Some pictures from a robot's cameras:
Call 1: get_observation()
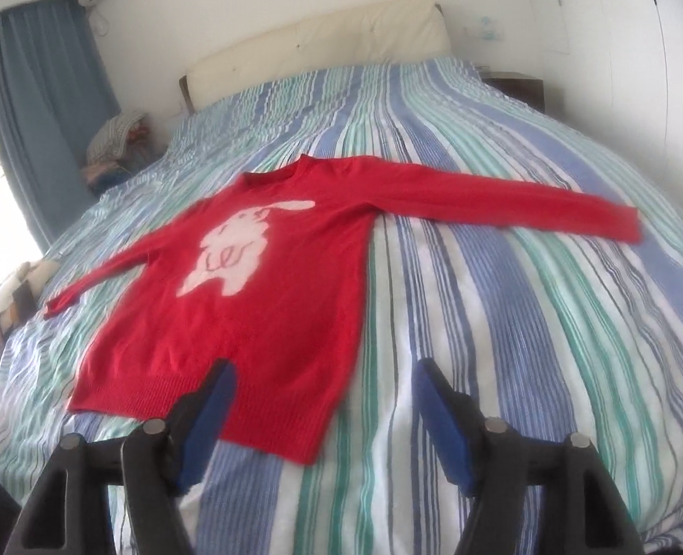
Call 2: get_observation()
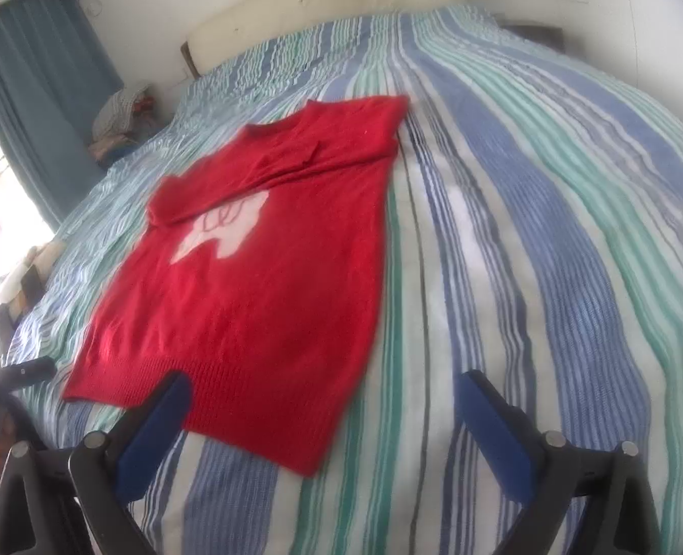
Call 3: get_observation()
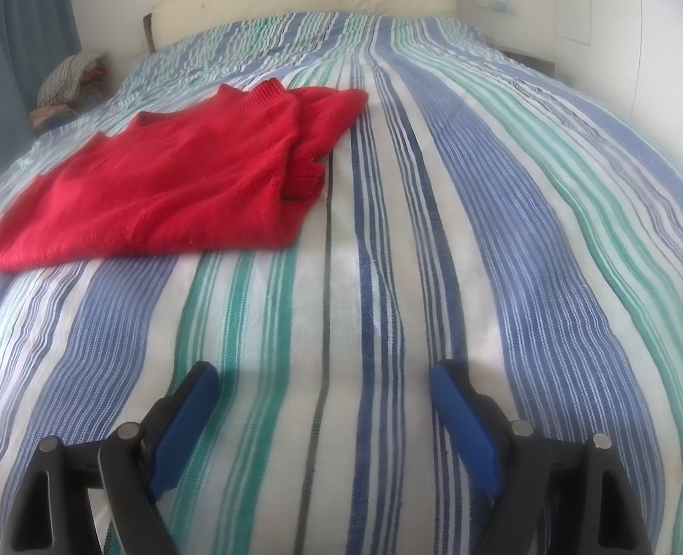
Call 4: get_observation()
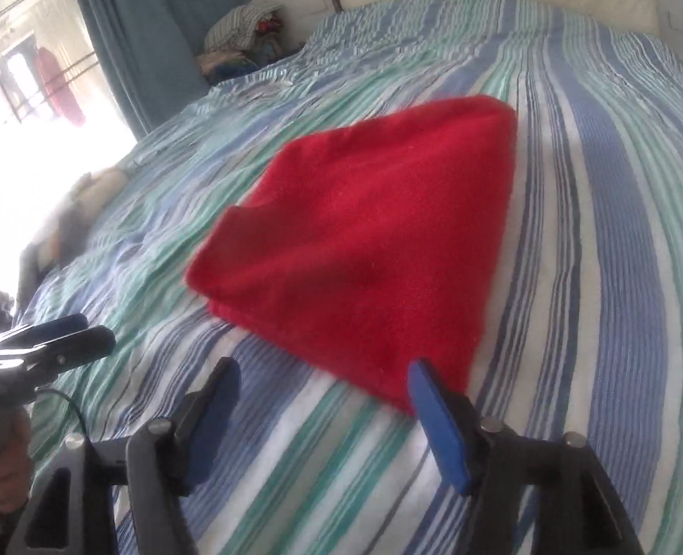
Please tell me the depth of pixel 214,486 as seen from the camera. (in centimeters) 12.7
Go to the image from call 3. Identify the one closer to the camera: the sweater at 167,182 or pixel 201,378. pixel 201,378
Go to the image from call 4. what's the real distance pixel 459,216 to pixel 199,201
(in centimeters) 28.7
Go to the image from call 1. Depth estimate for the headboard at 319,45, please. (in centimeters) 133.6
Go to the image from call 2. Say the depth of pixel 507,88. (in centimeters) 33.6
